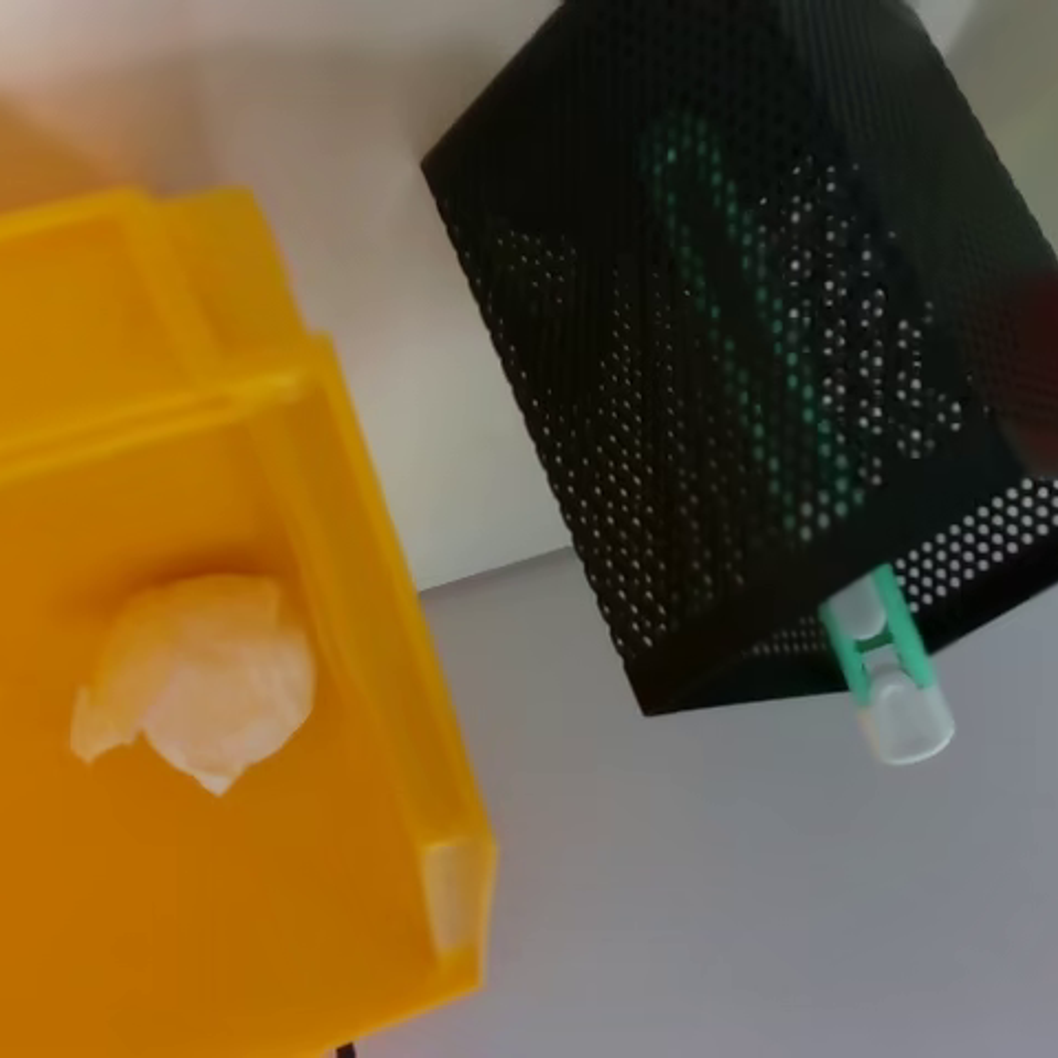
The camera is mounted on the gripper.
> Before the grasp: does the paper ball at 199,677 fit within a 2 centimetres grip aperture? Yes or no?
No
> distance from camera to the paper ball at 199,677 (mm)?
304 millimetres
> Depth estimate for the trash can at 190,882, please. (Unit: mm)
329 millimetres
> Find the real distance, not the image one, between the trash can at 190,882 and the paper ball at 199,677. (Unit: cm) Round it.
6 centimetres
